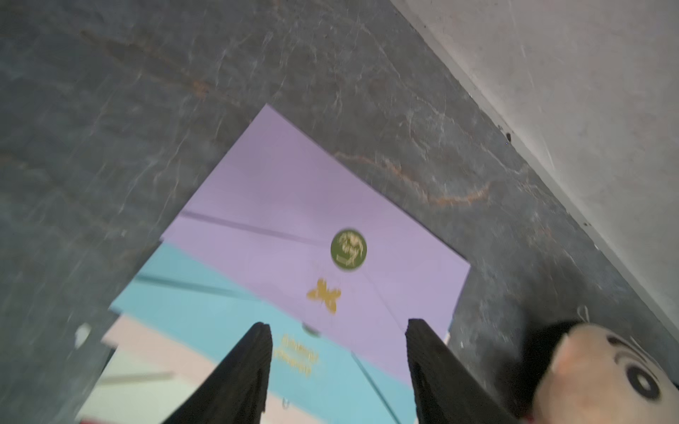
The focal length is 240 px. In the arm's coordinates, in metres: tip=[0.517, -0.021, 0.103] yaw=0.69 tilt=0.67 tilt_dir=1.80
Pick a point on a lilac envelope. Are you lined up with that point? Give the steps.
Lilac envelope: at (312, 205)
Where the gripper would land if lowered straight down: (300, 290)
Gap right in the image ≈ 0.008 m
Gap up in the image ≈ 0.058 m
Image right, in the arm's axes = (cos(yaw), sin(yaw)) = (cos(0.69), sin(0.69)) = (0.771, 0.637)
Image up, in the arm's axes = (-sin(yaw), cos(yaw)) = (-0.637, 0.771)
Move = gap right · image right + gap up · image up = 0.008 · (0.771, 0.637) + 0.058 · (-0.637, 0.771) = (-0.031, 0.050) m
Target = tip + move = (0.517, -0.021) + (-0.031, 0.050) = (0.486, 0.029) m
Length of the move = √((-0.031)² + 0.050²) = 0.059 m
Lined up (within 0.02 m)? 0.059 ≥ 0.02, so no
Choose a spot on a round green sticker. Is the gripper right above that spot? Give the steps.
Round green sticker: at (348, 249)
Where the gripper would land if lowered straight down: (300, 290)
Gap right in the image ≈ 0.039 m
Gap up in the image ≈ 0.026 m
Image right, in the arm's axes = (cos(yaw), sin(yaw)) = (cos(0.69), sin(0.69)) = (0.771, 0.637)
Image up, in the arm's axes = (-sin(yaw), cos(yaw)) = (-0.637, 0.771)
Move = gap right · image right + gap up · image up = 0.039 · (0.771, 0.637) + 0.026 · (-0.637, 0.771) = (0.014, 0.045) m
Target = tip + move = (0.517, -0.021) + (0.014, 0.045) = (0.531, 0.024) m
Length of the move = √(0.014² + 0.045²) = 0.047 m
Lined up (within 0.02 m)? 0.047 ≥ 0.02, so no
